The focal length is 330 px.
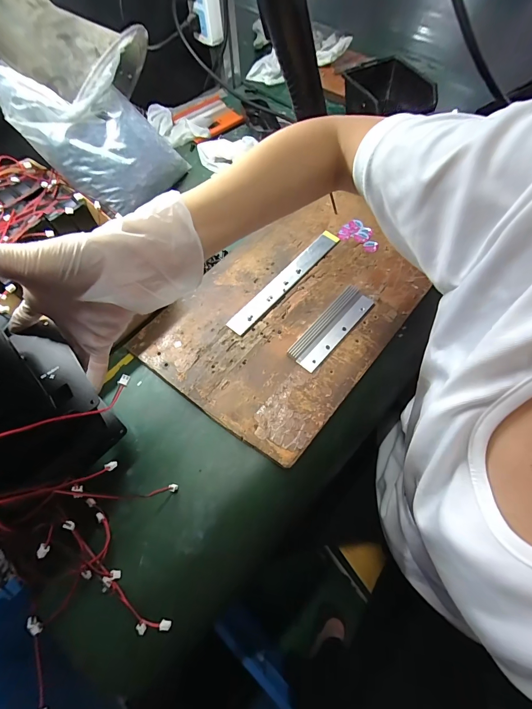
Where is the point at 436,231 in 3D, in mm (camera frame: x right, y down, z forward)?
(122, -88, 233)

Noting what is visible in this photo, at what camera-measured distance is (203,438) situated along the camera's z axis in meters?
0.37

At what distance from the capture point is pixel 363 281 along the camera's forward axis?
44.4cm

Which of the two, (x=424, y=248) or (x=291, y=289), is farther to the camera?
(x=291, y=289)

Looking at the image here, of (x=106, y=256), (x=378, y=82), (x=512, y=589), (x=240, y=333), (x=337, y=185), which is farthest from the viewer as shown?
(x=378, y=82)

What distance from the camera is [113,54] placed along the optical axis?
413 millimetres

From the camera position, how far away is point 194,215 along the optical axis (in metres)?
0.23

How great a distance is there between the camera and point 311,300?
43.3 centimetres

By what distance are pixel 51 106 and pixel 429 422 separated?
0.53 m

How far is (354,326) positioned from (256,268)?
0.524 feet

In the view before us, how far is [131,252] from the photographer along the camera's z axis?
0.721 ft

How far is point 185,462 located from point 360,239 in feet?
1.26

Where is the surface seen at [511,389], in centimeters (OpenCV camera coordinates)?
(14.1, 2.0, 18.7)

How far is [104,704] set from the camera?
0.68m

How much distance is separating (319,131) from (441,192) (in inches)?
4.84

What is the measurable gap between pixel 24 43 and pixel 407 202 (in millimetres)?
512

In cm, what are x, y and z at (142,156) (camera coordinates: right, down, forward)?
(-17.7, -28.4, 46.6)

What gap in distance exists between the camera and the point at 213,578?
90.6 centimetres

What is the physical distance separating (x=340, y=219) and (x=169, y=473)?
16.71 inches

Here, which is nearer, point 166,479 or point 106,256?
point 106,256

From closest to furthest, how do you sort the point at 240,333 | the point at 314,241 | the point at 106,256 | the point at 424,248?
the point at 106,256, the point at 424,248, the point at 240,333, the point at 314,241

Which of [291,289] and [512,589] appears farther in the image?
[291,289]

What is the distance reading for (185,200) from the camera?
9.09 inches
